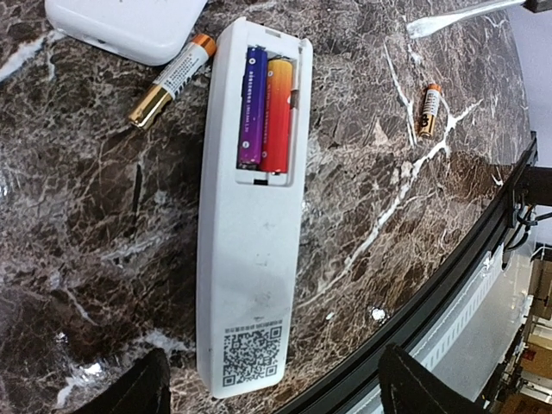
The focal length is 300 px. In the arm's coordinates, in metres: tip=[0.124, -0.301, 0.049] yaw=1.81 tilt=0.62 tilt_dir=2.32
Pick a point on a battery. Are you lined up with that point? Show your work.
Battery: pixel (280, 68)
Going straight down, the gripper lands at: (252, 342)
Error right in the image ≈ 0.016 m
Error up in the image ≈ 0.104 m
Image right, in the arm's axes = (cos(yaw), sin(yaw)) = (cos(1.81), sin(1.81)) = (-0.237, 0.972)
Image up, in the arm's axes = (-sin(yaw), cos(yaw)) = (-0.972, -0.237)
Move = error right × image right + error up × image up = 0.016 × (-0.237, 0.972) + 0.104 × (-0.972, -0.237) = (-0.105, -0.009) m
Target = tip + move = (0.124, -0.301) + (-0.105, -0.009) = (0.019, -0.310) m
Length of the move = √((-0.105)² + (-0.009)²) = 0.105 m
Lined up (within 0.02 m)? 0.105 ≥ 0.02, so no
